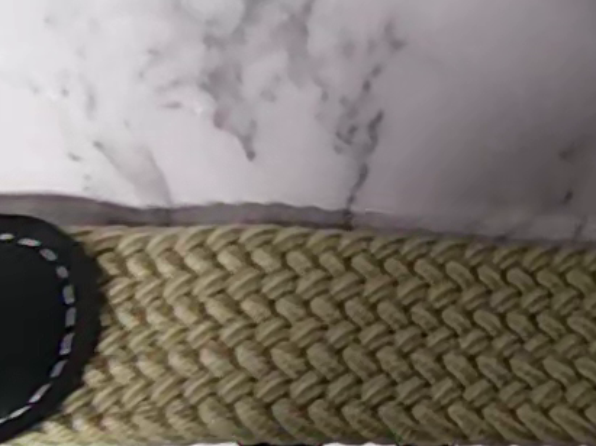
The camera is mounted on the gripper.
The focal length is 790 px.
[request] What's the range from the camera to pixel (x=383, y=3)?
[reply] It's 9.0 cm away.
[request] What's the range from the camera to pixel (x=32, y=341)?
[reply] It's 11.4 cm away.
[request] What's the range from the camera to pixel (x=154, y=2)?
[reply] It's 9.5 cm away.
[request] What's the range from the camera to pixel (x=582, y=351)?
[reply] It's 10.8 cm away.
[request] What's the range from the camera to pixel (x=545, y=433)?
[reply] It's 10.7 cm away.
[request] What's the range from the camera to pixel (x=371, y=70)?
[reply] It's 9.8 cm away.
